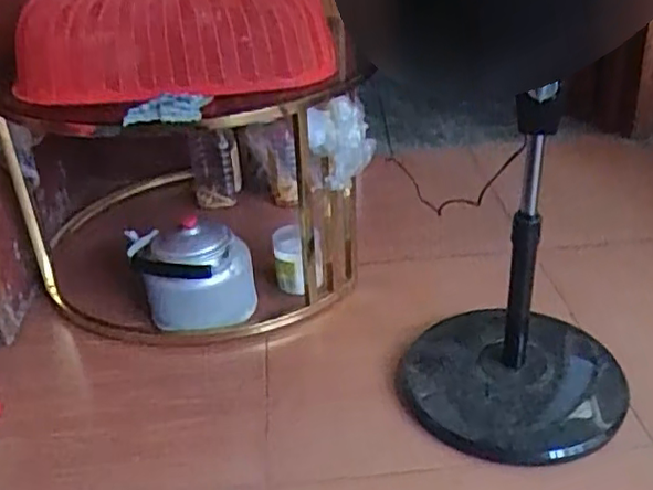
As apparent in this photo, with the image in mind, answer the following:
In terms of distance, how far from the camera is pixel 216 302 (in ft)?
4.262

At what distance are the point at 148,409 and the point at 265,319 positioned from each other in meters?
0.280

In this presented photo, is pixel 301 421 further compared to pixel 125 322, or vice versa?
pixel 125 322

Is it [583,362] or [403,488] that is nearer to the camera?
[403,488]

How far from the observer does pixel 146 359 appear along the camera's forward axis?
4.220ft

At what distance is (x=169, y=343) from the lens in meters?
1.291

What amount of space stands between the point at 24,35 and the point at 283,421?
0.798 metres

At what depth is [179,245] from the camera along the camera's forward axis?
1.277 m

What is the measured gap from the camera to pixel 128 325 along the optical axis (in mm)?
1317

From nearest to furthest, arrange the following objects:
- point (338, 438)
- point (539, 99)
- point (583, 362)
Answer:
point (539, 99), point (338, 438), point (583, 362)

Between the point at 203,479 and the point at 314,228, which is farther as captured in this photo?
the point at 314,228

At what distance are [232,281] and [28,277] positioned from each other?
0.416 m

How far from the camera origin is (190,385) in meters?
1.249

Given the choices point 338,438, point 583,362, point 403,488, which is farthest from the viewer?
point 583,362

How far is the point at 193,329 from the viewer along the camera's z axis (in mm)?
1325

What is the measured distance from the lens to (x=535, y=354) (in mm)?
1171

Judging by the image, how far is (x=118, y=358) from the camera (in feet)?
4.279

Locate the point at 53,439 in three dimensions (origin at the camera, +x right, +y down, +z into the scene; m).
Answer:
(-0.450, 0.322, 1.160)

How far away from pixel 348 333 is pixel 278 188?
2.088 ft

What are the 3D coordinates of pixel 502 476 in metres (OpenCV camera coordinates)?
(0.258, 0.340, 1.021)

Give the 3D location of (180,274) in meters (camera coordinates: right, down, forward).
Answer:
(-0.261, 0.053, 1.255)

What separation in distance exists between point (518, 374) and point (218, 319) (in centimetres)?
56.0

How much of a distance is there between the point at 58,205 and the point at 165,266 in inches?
20.97
